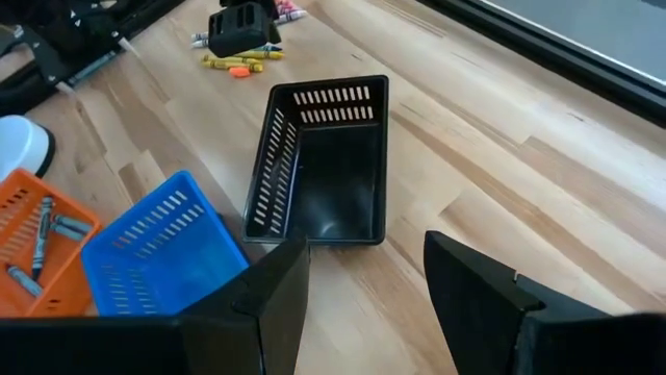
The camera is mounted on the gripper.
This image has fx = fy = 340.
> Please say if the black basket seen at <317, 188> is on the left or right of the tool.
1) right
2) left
2
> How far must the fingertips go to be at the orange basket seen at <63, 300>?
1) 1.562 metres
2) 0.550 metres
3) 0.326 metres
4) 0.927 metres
3
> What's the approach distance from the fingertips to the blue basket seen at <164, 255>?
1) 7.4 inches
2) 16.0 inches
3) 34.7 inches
1
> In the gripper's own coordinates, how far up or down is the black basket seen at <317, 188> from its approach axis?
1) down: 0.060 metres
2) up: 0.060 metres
1
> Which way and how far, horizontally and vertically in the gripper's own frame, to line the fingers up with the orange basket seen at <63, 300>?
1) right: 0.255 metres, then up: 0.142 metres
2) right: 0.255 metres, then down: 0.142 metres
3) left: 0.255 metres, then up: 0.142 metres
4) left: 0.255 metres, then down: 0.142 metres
4
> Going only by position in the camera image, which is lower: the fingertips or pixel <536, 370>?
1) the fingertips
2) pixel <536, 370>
2
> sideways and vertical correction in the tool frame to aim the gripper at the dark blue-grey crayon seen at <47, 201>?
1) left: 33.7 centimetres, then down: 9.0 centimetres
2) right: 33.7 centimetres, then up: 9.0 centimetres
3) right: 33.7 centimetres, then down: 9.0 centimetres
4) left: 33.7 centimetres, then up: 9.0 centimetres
1
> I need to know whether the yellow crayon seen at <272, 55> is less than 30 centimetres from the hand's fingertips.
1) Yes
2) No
2
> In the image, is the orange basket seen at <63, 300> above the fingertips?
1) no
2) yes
1
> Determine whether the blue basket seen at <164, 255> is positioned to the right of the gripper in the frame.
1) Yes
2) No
2
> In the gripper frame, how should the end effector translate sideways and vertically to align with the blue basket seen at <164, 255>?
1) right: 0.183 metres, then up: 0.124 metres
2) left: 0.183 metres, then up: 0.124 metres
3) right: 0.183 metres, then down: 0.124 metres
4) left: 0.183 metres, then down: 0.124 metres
4
